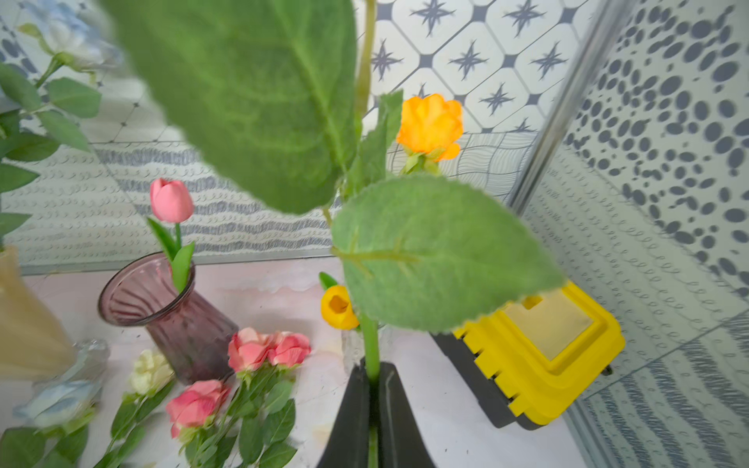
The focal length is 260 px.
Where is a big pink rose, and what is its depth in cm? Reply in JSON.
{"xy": [190, 410], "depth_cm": 36.3}
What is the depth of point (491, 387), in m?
0.329
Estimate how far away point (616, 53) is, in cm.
38.8
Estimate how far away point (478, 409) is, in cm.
41.9
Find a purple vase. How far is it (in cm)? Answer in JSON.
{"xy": [190, 330], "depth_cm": 35.1}
